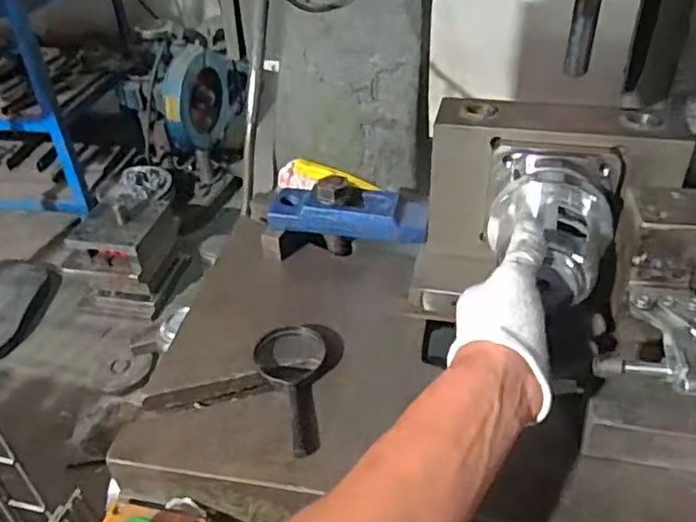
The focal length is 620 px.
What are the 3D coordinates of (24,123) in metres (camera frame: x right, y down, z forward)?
(-0.895, -0.381, 1.706)

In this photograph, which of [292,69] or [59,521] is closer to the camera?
[292,69]

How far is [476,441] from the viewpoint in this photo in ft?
1.075

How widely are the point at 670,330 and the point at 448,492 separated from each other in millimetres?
189

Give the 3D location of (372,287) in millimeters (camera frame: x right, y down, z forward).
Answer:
(24, 26, 612)

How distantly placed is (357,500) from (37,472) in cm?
137.2

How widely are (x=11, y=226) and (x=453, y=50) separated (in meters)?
1.484

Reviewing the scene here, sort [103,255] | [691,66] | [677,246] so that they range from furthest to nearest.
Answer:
[103,255], [691,66], [677,246]

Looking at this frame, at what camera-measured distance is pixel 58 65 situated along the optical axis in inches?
71.54

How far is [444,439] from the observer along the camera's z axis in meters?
0.320

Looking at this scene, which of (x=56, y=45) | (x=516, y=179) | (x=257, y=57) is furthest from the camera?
(x=56, y=45)

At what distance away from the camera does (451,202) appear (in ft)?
1.789

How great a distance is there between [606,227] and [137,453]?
395 millimetres

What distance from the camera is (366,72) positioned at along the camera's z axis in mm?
646

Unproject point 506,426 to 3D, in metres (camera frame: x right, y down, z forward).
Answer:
(0.088, 0.092, 0.342)

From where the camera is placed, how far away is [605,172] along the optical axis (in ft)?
1.593

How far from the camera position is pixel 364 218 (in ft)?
1.989

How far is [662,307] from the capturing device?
16.17 inches

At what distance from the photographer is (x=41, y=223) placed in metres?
1.984

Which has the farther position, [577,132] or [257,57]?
[257,57]

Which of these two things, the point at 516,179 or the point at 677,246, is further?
the point at 516,179

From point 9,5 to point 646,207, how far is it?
4.963ft

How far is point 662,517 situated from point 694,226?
0.638 ft
